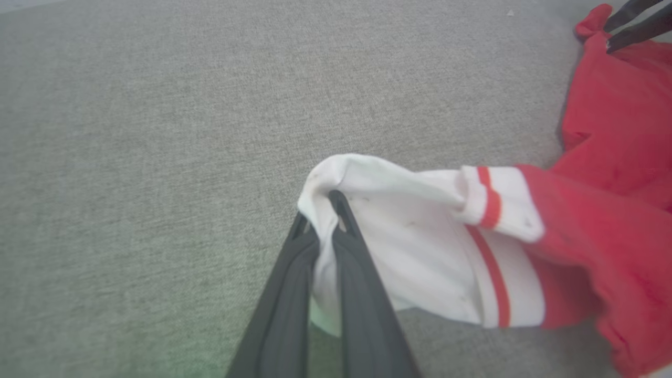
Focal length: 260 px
[request] Let me know the depth of pixel (70,159). (Unit: millimetres) Answer in JSON.
[reply] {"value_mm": 126}
[request] Let me know the depth of pixel (517,73). (Unit: millimetres) Answer in JSON.
[reply] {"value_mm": 175}
[request] Let me know the depth of pixel (213,277). (Unit: millimetres) Answer in JSON.
[reply] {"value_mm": 102}
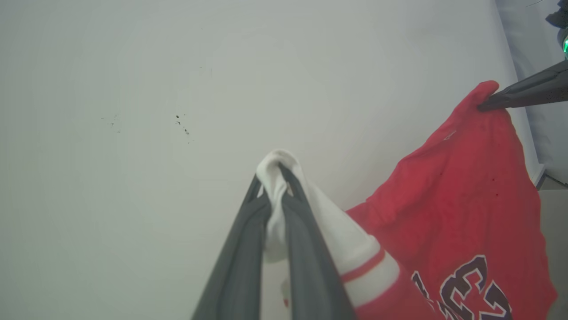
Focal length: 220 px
[request] Let me know the depth of pixel (69,47). (Unit: millimetres) Answer in JSON.
[reply] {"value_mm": 356}
[request] Let me know the depth of pixel (171,301). (Unit: millimetres) Answer in JSON.
[reply] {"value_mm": 349}
[request] Let me know the depth of pixel (65,246). (Unit: millimetres) Answer in JSON.
[reply] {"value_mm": 305}
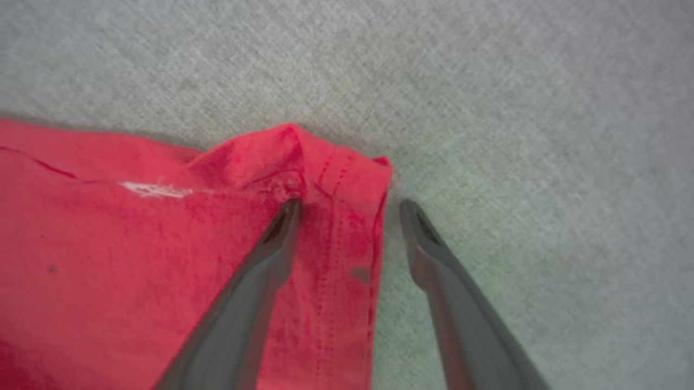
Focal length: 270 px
[request] Let me know the depth of pixel (541,119). (Unit: millimetres) Answer in JSON.
[reply] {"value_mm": 84}
[request] Let me know the depth of pixel (602,196). (Unit: millimetres) Answer in JSON.
[reply] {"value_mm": 88}
[request] Let me know the depth of pixel (538,24). (Unit: millimetres) Answer in JSON.
[reply] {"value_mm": 78}
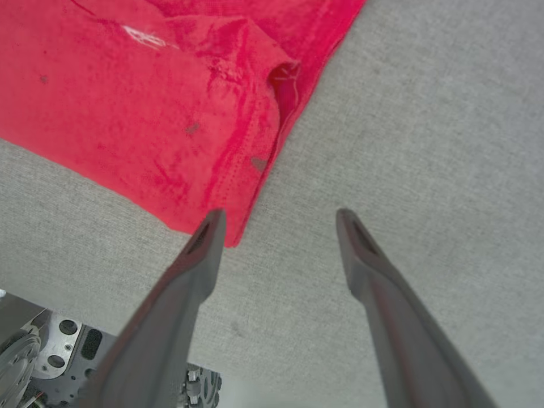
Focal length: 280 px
[request] Let me know the depth of pixel (139,213). (Unit: millimetres) Answer in JSON.
[reply] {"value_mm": 160}
[request] Let me know the depth of pixel (119,137). (Unit: millimetres) Answer in JSON.
[reply] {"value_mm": 146}
[request] Let me know the depth of pixel (389,249). (Unit: millimetres) Answer in JSON.
[reply] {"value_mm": 167}
